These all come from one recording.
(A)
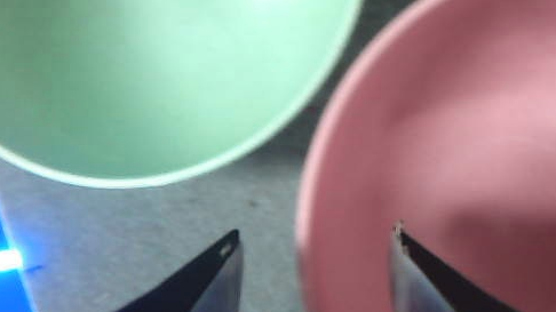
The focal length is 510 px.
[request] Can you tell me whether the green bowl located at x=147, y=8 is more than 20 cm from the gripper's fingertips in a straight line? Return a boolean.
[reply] False
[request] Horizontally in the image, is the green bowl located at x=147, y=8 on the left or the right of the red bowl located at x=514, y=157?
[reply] Left.
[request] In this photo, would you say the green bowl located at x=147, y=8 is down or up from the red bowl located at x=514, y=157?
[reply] Up.
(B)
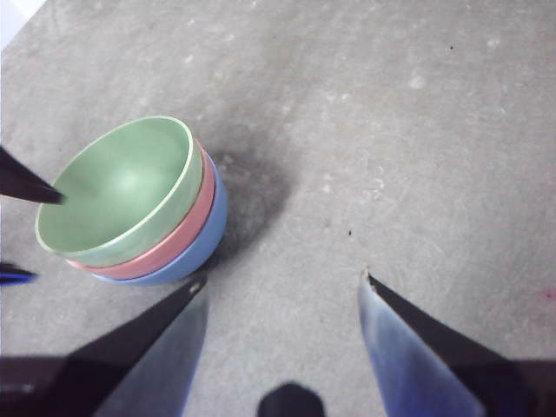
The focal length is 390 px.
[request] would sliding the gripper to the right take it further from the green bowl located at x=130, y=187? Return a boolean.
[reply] True
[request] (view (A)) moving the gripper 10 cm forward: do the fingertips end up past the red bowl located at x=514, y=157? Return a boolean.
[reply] True
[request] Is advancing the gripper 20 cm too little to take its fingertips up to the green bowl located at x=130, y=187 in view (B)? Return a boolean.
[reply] True
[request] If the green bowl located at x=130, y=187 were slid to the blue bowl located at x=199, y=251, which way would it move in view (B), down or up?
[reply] Down.
